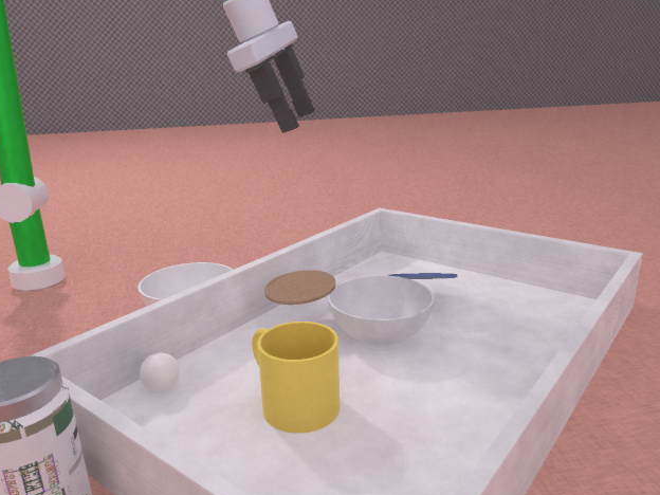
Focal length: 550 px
1. What's the length of the vector from the bowl at column 381, row 305 to the spot at pixel column 63, row 188?
Options: 26.9 inches | 71.4 inches | 43.9 inches
43.9 inches
2. the spot at pixel column 62, row 437 vs the coaster at column 299, row 287, which is further away
Options: the coaster at column 299, row 287 | the spot at pixel column 62, row 437
the coaster at column 299, row 287
3. I'd like the distance from the camera to the spot at pixel column 324, row 400.
Options: 4.8 inches | 2.3 inches | 9.7 inches | 19.8 inches
19.8 inches
4. What's the range from the camera to the ball at column 159, row 372?
Options: 12.5 inches | 21.8 inches
21.8 inches
5. What's the camera's distance to the mug at column 298, row 383?
Options: 32.0 inches | 19.2 inches | 89.3 inches | 53.5 inches
19.2 inches
6. From the ball at column 159, row 372, how far is the coaster at column 299, row 287?
Options: 33.2 inches | 8.0 inches | 16.3 inches | 67.7 inches
8.0 inches
7. At what distance from the camera does the bowl at column 381, row 305 appear?
Options: 28.1 inches | 45.6 inches
28.1 inches
8. What's the depth to the spot at pixel column 120, row 378?
Options: 22.7 inches | 13.4 inches
22.7 inches
